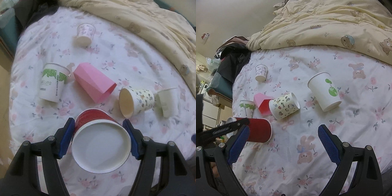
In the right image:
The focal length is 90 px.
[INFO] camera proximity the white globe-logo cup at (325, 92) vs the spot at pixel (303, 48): The white globe-logo cup at (325, 92)
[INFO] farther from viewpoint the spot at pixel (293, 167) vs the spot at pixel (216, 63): The spot at pixel (216, 63)
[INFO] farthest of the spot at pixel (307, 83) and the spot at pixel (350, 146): The spot at pixel (307, 83)
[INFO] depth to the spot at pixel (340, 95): 22.8cm
